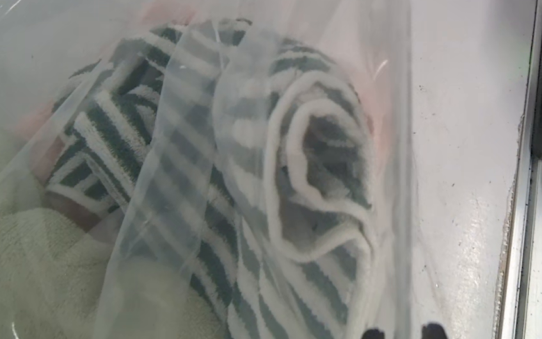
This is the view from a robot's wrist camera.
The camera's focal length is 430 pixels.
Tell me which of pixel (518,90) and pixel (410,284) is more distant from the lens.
pixel (518,90)

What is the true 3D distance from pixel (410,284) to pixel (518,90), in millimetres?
about 208 mm

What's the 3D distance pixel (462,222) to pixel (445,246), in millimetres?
about 25 mm

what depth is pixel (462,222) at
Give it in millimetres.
about 339 mm

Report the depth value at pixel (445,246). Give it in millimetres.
about 334 mm

